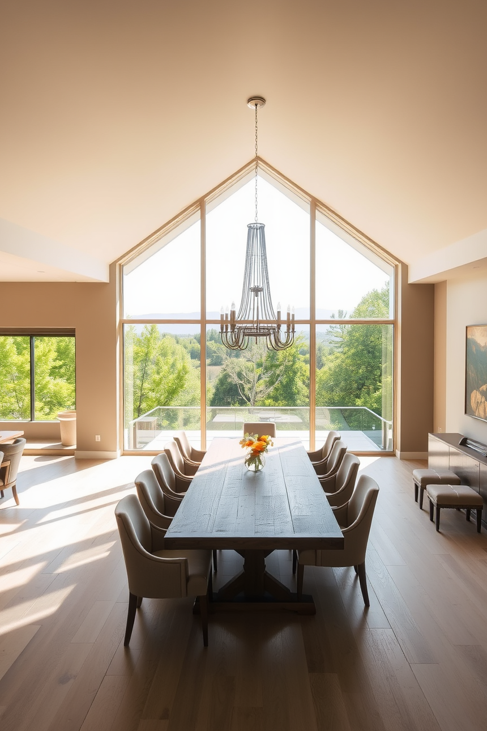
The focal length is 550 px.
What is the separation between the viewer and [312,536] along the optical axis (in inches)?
135

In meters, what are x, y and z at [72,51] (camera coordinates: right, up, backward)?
(-1.26, 2.32, -4.16)

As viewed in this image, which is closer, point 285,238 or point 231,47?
point 231,47

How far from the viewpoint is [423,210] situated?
21.8ft

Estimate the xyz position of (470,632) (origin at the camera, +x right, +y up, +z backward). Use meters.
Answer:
(1.55, -1.83, -3.66)

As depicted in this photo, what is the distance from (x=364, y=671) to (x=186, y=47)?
16.0ft

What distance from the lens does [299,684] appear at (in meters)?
3.10

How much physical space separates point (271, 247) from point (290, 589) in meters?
6.27

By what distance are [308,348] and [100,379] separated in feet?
11.7

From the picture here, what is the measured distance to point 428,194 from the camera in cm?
613

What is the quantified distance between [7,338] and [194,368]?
3568 mm

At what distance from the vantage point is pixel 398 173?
20.1 feet

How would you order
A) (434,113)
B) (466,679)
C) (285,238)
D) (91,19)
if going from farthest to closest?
(285,238)
(434,113)
(91,19)
(466,679)

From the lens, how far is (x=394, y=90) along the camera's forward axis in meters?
4.75

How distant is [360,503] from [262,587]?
3.21 ft

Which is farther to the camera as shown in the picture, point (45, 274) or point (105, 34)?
point (45, 274)

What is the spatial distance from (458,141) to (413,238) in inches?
118

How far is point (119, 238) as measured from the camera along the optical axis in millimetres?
8424

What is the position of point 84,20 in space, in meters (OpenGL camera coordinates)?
(-1.11, 2.39, -3.92)

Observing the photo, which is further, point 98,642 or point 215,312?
point 215,312

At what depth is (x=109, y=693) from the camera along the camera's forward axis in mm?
3033

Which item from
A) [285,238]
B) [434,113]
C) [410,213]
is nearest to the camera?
[434,113]

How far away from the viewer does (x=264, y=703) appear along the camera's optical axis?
2935 millimetres
